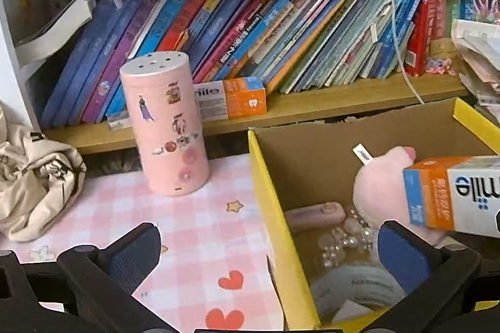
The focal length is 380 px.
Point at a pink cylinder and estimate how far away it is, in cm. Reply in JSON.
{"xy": [157, 83], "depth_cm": 39.6}
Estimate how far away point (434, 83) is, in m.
0.62
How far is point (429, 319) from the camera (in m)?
0.06
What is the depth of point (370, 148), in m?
0.40
